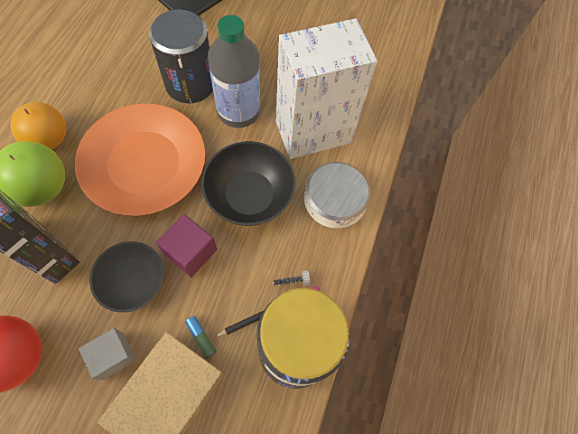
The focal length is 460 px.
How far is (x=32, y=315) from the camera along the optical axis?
550mm

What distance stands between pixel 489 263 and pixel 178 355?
661 millimetres

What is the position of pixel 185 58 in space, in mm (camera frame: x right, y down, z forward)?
(-132, -202, 585)

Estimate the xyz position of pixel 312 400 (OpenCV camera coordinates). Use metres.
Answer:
(0.027, 0.210, 0.528)

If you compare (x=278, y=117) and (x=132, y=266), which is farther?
(x=278, y=117)

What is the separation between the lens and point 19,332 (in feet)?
1.591

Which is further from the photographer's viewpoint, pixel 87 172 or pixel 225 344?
pixel 87 172

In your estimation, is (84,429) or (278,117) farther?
(278,117)

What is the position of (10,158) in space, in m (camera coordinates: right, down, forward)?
(-0.329, -0.069, 0.543)

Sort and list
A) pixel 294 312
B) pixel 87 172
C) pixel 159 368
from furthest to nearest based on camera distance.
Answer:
pixel 87 172
pixel 159 368
pixel 294 312

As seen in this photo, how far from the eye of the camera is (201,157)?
2.038 ft

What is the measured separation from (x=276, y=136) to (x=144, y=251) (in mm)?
244

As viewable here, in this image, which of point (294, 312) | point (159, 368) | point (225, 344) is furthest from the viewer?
point (225, 344)

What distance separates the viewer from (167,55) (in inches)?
22.86

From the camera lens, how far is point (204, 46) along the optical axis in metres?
0.594

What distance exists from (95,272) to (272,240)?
219mm

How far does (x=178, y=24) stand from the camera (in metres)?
0.589

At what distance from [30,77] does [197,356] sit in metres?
0.489

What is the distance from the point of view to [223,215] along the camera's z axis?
1.911 feet

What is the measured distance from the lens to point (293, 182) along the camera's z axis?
592 mm

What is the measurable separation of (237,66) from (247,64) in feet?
0.042

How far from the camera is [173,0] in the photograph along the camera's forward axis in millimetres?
737

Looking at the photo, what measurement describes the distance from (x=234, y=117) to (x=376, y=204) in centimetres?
23.0
